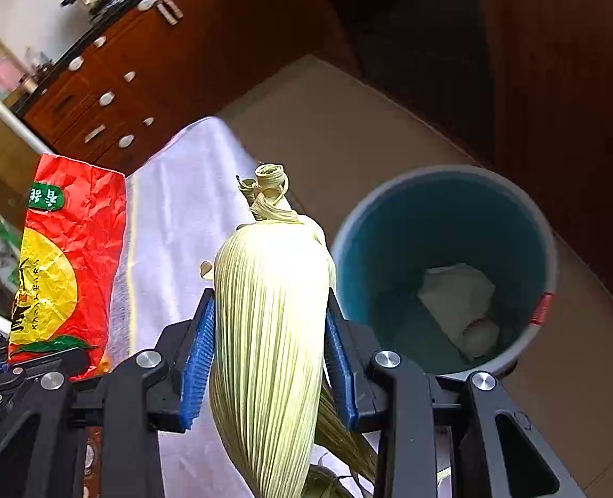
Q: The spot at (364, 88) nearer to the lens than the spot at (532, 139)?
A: No.
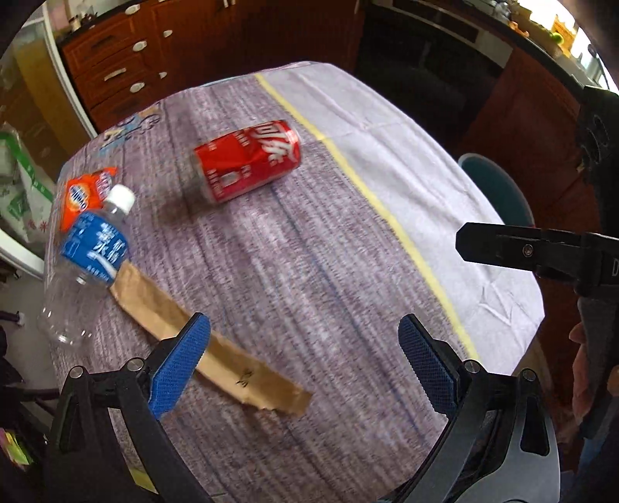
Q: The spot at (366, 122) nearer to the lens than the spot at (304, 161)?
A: No.
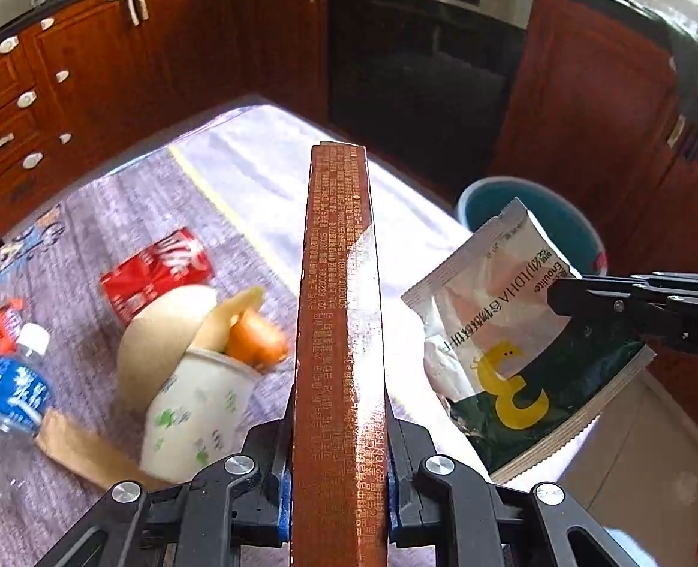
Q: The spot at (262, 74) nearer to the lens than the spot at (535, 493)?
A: No.
